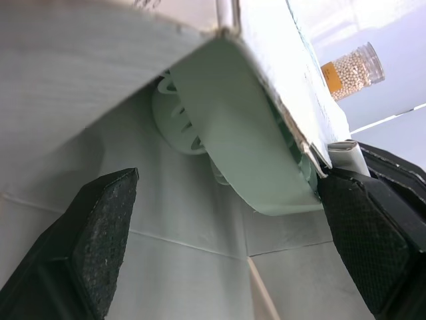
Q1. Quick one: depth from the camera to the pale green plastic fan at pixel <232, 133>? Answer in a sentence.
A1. The camera depth at the pale green plastic fan at pixel <232, 133> is 8.3 cm.

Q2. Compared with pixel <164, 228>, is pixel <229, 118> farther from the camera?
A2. no

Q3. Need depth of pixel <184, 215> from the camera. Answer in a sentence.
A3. Along the camera's viewing axis, pixel <184, 215> is 14.9 cm out.

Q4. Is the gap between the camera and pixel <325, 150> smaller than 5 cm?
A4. no

